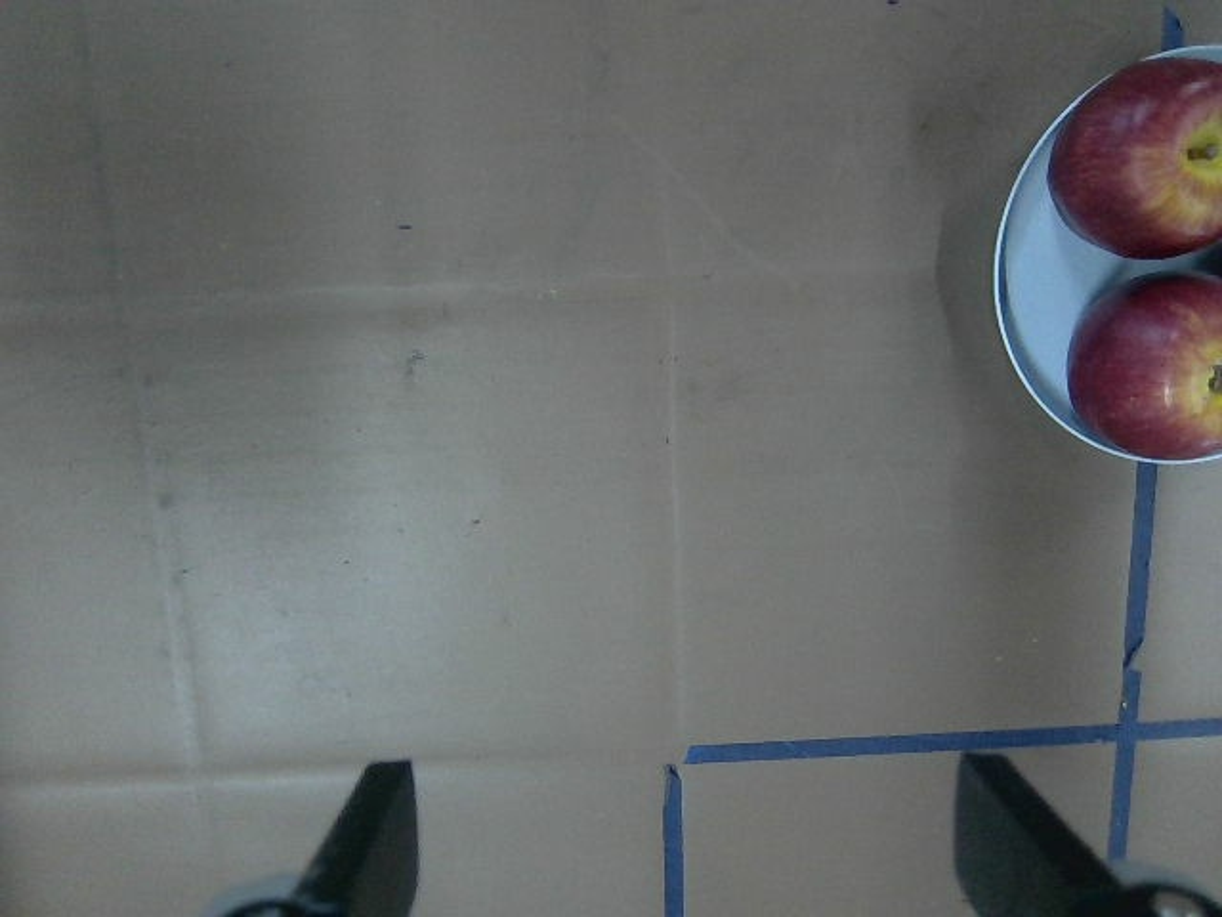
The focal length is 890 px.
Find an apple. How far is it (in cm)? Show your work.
Location: (1135, 161)
Endpoints: (1135, 63), (1135, 256)
Span in the image = 256 - 63 = 193 px
Actual span ≈ 7.4 cm
Depth = focal length * actual span / span in the image = 890 * 7.4 / 193 = 34.1 cm
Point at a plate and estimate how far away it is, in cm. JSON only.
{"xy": [1051, 272], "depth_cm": 40.3}
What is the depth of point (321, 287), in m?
0.406
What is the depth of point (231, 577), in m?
0.432
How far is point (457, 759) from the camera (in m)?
0.453
